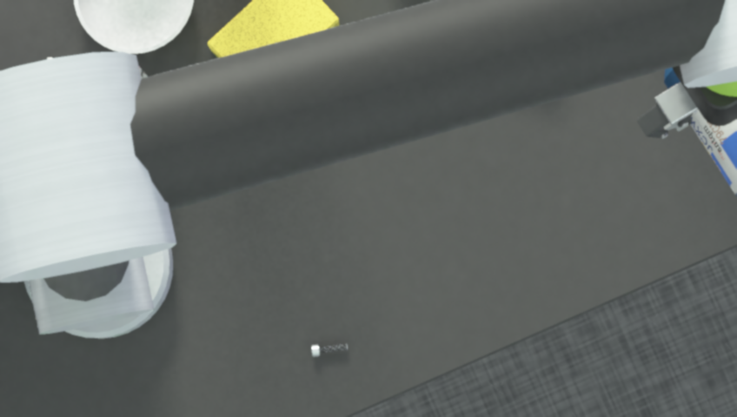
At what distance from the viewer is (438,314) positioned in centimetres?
172.3

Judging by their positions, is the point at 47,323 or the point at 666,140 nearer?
the point at 47,323

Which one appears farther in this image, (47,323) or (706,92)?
(47,323)

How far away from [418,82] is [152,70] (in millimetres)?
686

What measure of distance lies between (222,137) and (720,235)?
75.6 cm

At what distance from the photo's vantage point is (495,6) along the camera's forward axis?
110.5 cm

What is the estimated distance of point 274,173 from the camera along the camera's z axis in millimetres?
1080

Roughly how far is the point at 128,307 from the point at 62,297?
4.8 cm

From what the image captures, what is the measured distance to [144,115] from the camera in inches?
41.25

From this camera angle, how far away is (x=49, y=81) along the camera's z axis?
1.03m

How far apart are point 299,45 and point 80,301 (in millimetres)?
555

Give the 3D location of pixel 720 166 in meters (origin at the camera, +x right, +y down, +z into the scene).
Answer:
(0.227, -0.027, 1.414)

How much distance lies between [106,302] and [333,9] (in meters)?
0.32

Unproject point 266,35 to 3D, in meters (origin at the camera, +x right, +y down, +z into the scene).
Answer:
(-0.079, -0.135, 1.707)

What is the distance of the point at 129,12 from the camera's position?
1.74m

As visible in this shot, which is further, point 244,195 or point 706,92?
point 244,195

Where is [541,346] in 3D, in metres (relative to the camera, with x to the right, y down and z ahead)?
(0.187, 0.148, 2.368)

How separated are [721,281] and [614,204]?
2.212 feet

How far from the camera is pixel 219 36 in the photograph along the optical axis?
1.71 m

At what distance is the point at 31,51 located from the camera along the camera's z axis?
5.718ft

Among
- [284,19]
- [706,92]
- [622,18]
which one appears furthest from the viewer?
[284,19]

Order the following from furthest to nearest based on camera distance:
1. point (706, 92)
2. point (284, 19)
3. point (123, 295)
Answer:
point (284, 19) > point (123, 295) > point (706, 92)

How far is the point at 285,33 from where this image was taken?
1.71 metres
